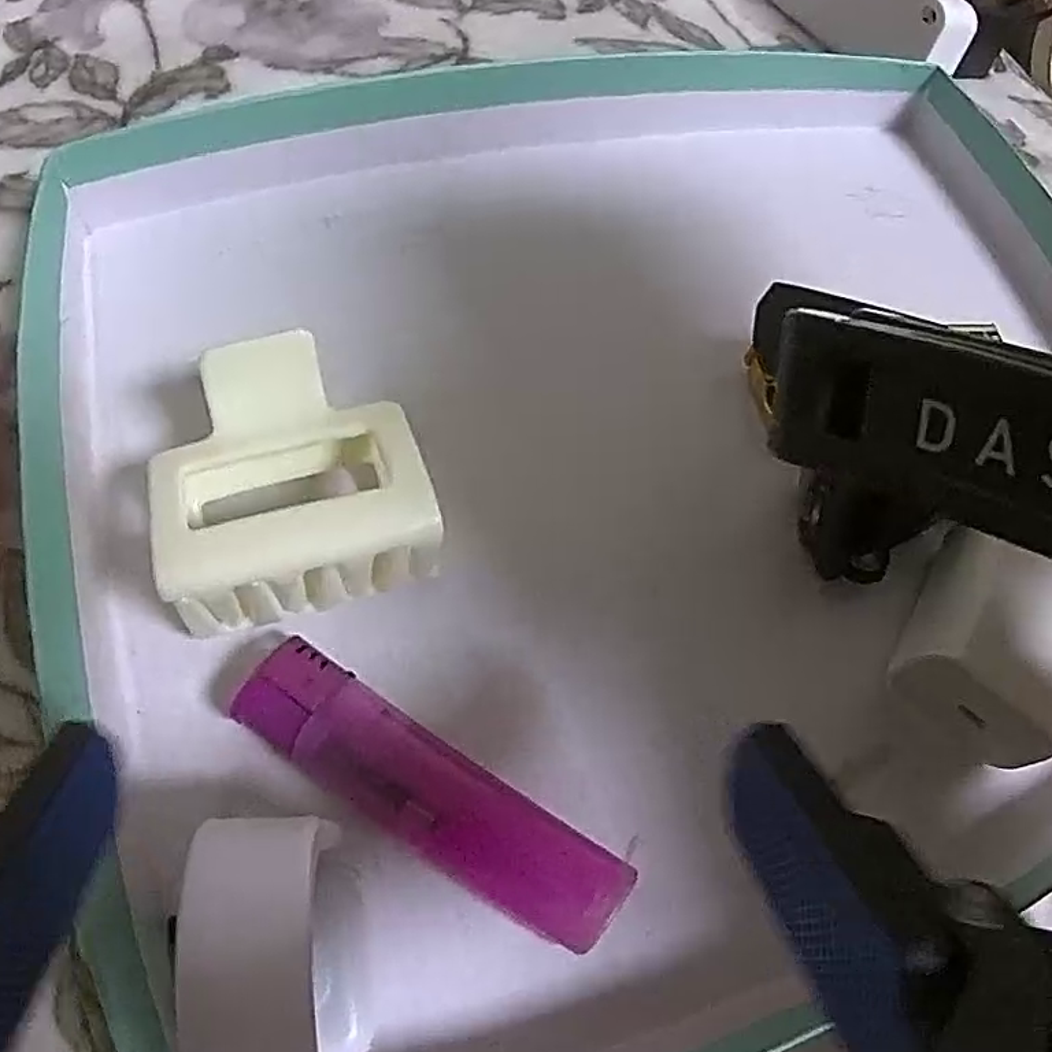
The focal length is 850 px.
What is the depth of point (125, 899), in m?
0.131
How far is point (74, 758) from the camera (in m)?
0.100
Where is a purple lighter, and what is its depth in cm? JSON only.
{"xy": [319, 715], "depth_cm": 15.1}
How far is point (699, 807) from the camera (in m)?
0.154
